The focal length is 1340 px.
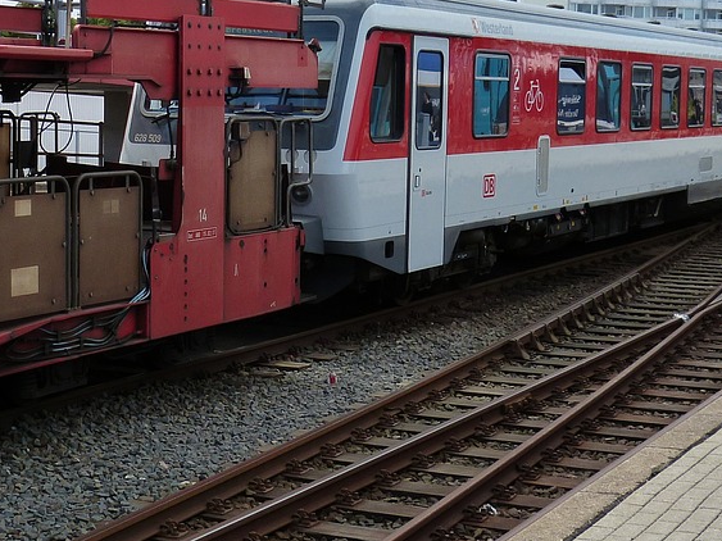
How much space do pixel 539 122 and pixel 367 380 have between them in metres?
5.17

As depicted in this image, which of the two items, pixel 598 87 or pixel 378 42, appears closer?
pixel 378 42

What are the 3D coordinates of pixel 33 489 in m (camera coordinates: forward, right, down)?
(7.90, -1.95, 1.30)

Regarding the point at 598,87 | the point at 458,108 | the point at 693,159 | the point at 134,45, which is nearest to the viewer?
the point at 134,45

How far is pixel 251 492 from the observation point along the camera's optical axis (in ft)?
26.6

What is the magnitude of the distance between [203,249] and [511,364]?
3.31 m

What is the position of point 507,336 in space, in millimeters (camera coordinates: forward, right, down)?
(13063, 1393, 626)

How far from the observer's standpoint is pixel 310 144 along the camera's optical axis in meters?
11.5

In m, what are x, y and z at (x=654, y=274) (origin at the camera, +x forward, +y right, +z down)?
(17.26, 3.68, 0.04)

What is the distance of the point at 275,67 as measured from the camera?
1078cm

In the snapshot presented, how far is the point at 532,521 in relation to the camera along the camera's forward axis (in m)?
7.02

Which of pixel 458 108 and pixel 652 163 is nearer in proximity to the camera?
pixel 458 108

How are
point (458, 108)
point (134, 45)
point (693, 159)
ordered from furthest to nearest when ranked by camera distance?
point (693, 159), point (458, 108), point (134, 45)

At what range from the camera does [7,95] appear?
31.2ft

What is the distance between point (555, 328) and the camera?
13.2 m

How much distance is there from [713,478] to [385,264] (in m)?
5.19

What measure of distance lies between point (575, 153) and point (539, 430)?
693 centimetres

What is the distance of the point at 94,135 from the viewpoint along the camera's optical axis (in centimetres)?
1511

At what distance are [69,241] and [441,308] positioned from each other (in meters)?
5.91

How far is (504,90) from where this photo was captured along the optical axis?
14.2 meters

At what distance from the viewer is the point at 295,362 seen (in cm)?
1137

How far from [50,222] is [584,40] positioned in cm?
927
